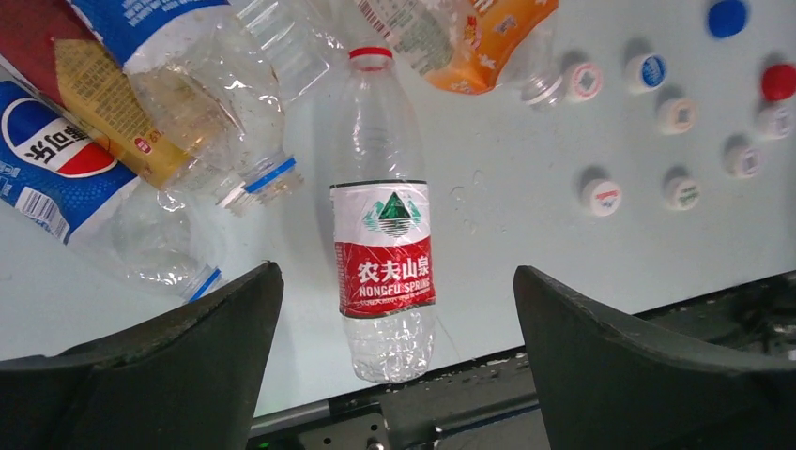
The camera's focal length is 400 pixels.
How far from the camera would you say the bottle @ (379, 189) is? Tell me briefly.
Roughly 244 mm.
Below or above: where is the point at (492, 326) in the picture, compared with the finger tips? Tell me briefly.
In the picture, the point at (492, 326) is below the finger tips.
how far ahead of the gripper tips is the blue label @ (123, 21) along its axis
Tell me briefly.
90 mm along the approach axis.
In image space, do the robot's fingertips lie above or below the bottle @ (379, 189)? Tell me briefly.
The robot's fingertips appear below the bottle @ (379, 189) in the 2D image.
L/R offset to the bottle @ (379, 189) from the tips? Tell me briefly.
About 10 mm left.
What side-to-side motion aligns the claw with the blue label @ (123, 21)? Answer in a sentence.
I'd say 112 mm left.
